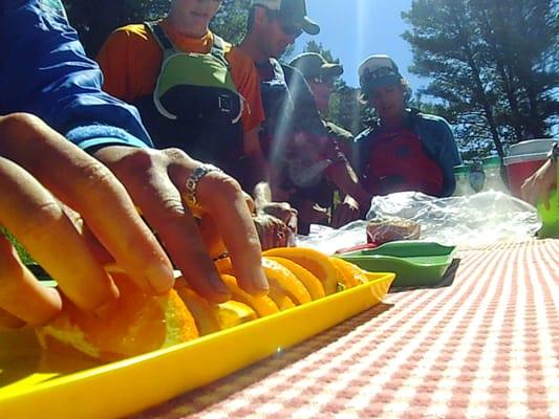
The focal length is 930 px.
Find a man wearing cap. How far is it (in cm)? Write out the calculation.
Location: (338, 134)
Opposite edges: (315, 52), (346, 220)
Apparent size = √((346 − 315)² + (220 − 52)²) = 171 px
Actual size ≈ 77.4 cm
Depth = focal length × actual size ÷ apparent size = 930 × 77.4 ÷ 171 = 420.9 cm
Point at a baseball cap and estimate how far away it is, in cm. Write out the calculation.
Location: (316, 65)
Opposite edges: (292, 61), (343, 71)
Apparent size = √((343 − 292)² + (71 − 61)²) = 52 px
Actual size ≈ 23.8 cm
Depth = focal length × actual size ÷ apparent size = 930 × 23.8 ÷ 52 = 425.7 cm
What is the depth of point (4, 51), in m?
2.00
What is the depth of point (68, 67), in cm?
196.4
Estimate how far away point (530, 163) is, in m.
3.71
